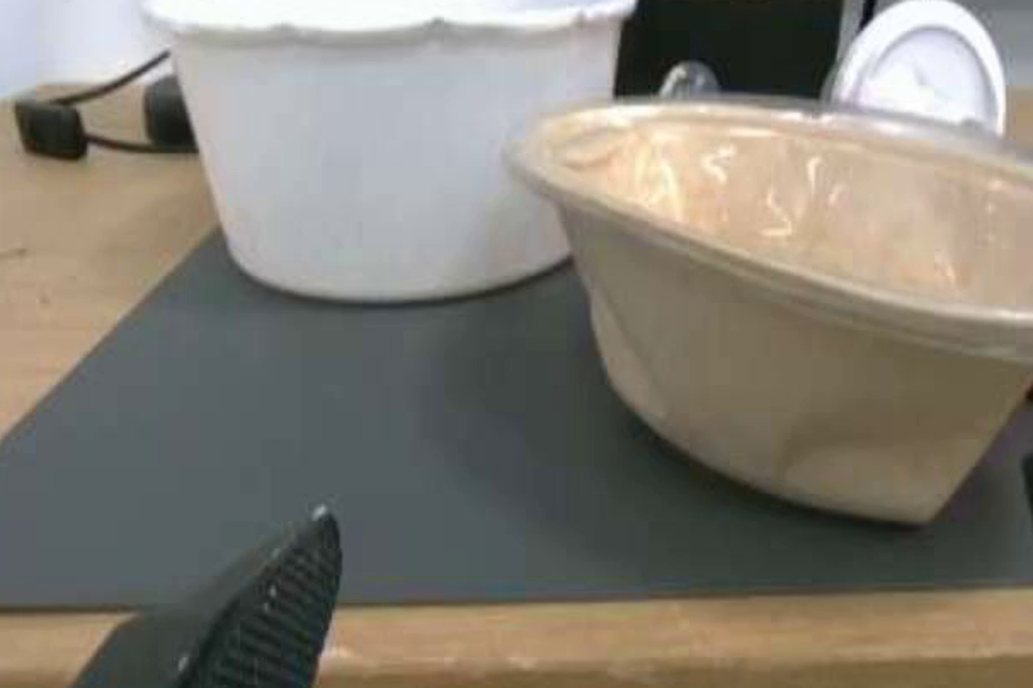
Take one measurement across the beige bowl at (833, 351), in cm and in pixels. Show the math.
Actual size ≈ 13.1 cm
Edge pixels: (804, 504), (878, 118)
Apparent size = √((878 - 804)² + (504 - 118)²) = 393 px
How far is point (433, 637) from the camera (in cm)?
20.8
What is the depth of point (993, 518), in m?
0.244
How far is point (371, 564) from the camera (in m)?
0.228
